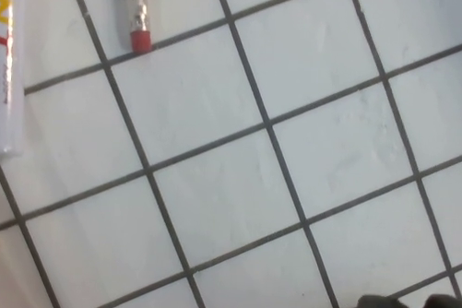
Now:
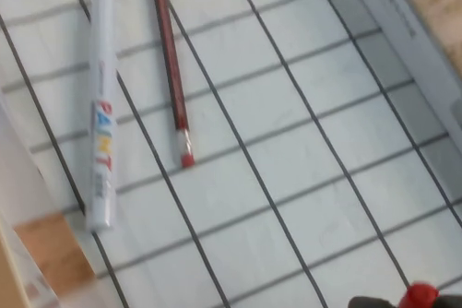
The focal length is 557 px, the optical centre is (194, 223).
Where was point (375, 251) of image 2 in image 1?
[407, 199]
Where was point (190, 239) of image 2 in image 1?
[140, 172]
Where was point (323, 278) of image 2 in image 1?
[327, 238]
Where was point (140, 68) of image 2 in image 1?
out of view
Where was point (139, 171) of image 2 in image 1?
[64, 57]
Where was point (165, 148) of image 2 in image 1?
[107, 19]
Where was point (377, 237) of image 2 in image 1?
[413, 178]
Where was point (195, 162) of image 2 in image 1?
[153, 45]
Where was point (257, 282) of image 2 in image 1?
[235, 240]
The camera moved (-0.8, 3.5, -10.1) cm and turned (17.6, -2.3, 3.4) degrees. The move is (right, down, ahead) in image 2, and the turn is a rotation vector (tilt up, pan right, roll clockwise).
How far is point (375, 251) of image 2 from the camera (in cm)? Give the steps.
In image 1: (407, 199)
Lens distortion: small
With the camera's turn undone = (407, 199) rotated by (-17.6, 2.3, -3.4) degrees = (444, 360)
Shift in y = 360 − 251 = 109 px
Pixels from centre = 360 − 223 = 137 px
Depth = (focal length × move down − pixels from centre × move ahead) / shift = (557 × 3.5 − 137 × (-10.1)) / 109 = (1949.5 − (-1383.7)) / 109 = 3333.2 / 109 = 30.6 cm
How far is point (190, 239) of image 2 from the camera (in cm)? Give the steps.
In image 1: (140, 172)
Lens distortion: small
With the camera's turn undone = (140, 172) rotated by (-17.6, 2.3, -3.4) degrees = (164, 348)
Shift in y = 348 − 239 = 109 px
Pixels from centre = 348 − 223 = 125 px
Depth = (focal length × move down − pixels from centre × move ahead) / shift = (557 × 3.5 − 125 × (-10.1)) / 109 = (1949.5 − (-1262.5)) / 109 = 3212 / 109 = 29.5 cm
